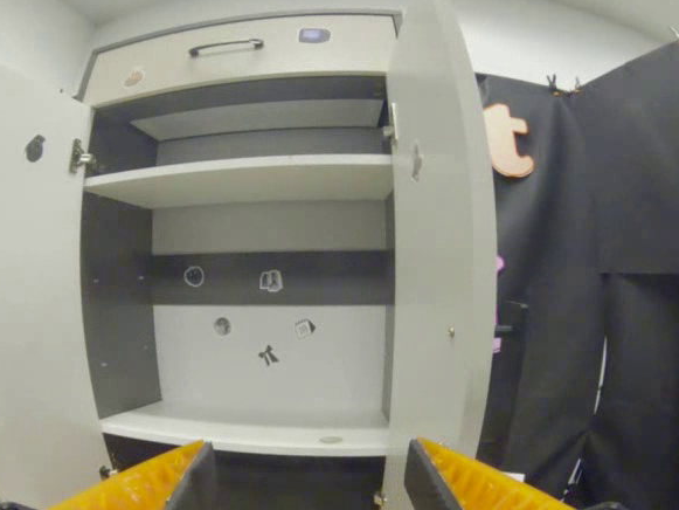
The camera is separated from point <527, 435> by 97.1 centimetres.
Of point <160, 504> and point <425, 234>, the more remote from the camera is point <425, 234>.
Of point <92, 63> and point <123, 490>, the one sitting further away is point <92, 63>.
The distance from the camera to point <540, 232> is 102.0 centimetres.
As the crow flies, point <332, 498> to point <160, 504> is 70.3 centimetres.
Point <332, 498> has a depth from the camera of 60.7 centimetres.
